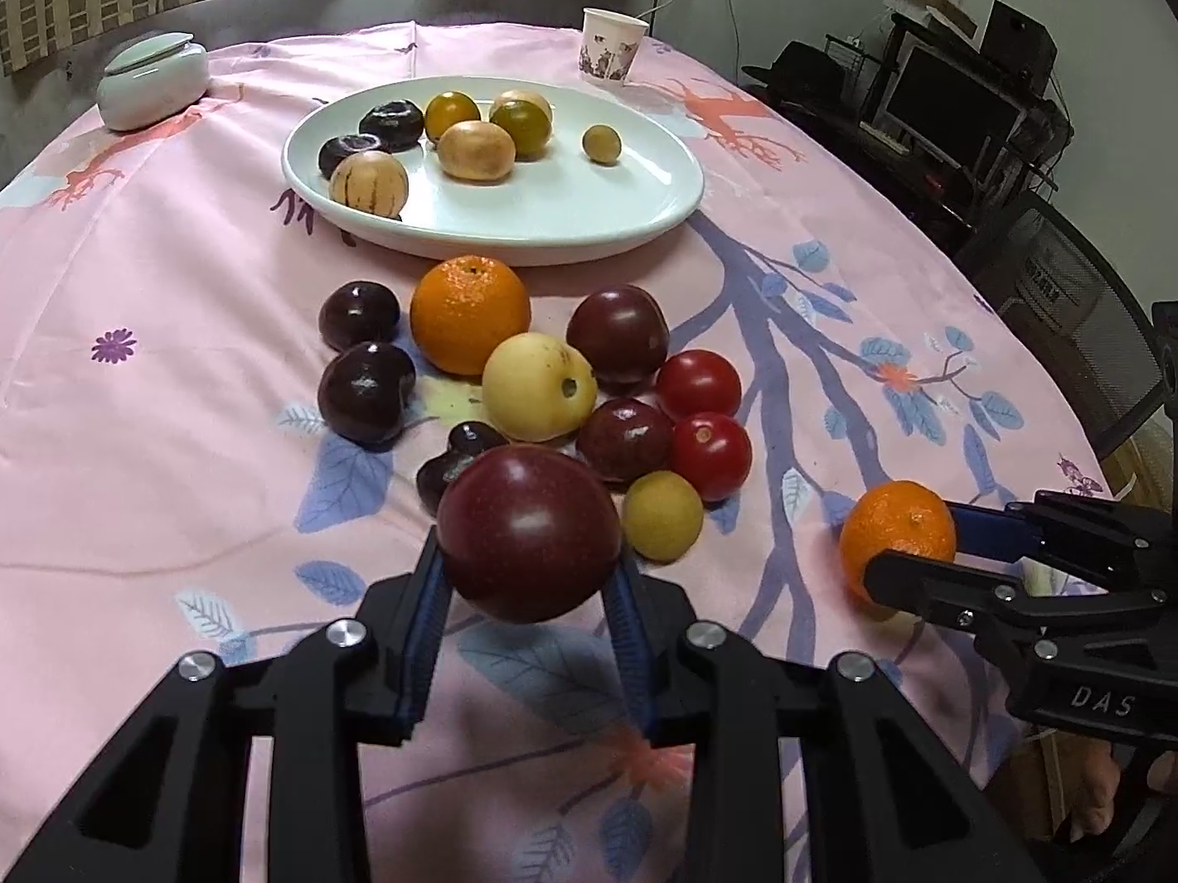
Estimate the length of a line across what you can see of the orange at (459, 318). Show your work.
Actual span ≈ 4.4 cm
Opposite edges: (424, 352), (510, 269)
Apparent span = √((510 - 424)² + (352 - 269)²) = 120 px
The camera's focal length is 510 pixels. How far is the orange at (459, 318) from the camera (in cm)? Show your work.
Distance from the camera = focal length · actual span / apparent span = 510 · 4.4 / 120 = 18.7 cm
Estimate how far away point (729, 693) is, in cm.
6.3
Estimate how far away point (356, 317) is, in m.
0.186
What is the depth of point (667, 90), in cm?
47.4
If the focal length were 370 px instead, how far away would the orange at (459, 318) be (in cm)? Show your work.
Distance from the camera = focal length · actual span / apparent span = 370 · 4.4 / 120 = 13.6 cm
